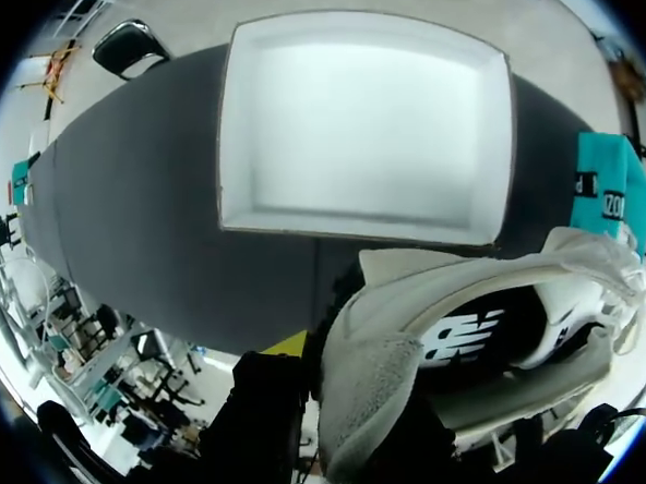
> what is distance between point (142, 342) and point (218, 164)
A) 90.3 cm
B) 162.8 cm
B
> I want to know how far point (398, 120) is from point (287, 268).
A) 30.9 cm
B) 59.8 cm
A
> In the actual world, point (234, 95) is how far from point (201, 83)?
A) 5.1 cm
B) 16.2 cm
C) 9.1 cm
B
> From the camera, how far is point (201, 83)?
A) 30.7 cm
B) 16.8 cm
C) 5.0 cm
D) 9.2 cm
A
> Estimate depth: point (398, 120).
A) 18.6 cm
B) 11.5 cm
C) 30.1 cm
C
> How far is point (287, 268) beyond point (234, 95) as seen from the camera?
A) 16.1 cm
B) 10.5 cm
A
